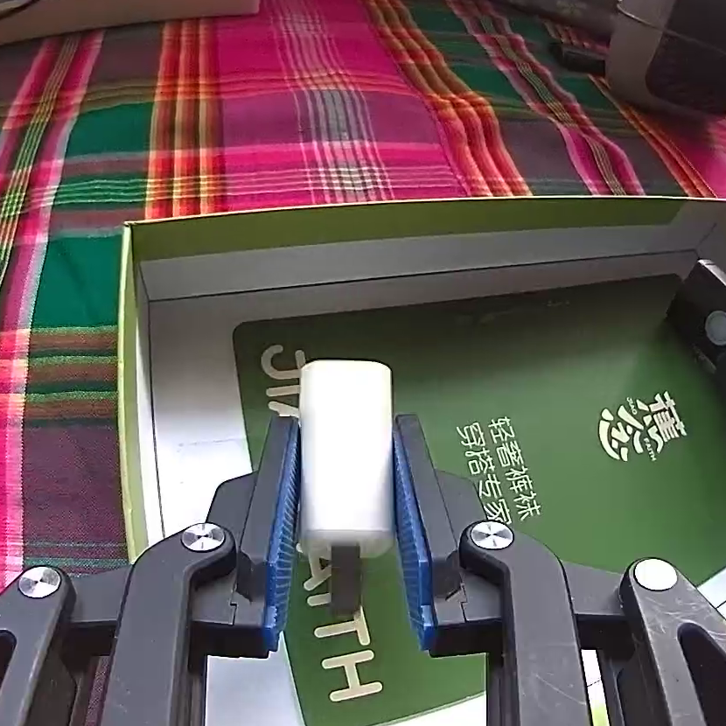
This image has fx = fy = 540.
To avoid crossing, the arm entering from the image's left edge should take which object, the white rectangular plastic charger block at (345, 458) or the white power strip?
The white power strip
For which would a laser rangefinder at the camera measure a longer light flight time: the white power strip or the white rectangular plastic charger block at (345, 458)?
The white power strip
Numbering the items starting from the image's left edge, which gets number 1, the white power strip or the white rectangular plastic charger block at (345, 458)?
The white power strip
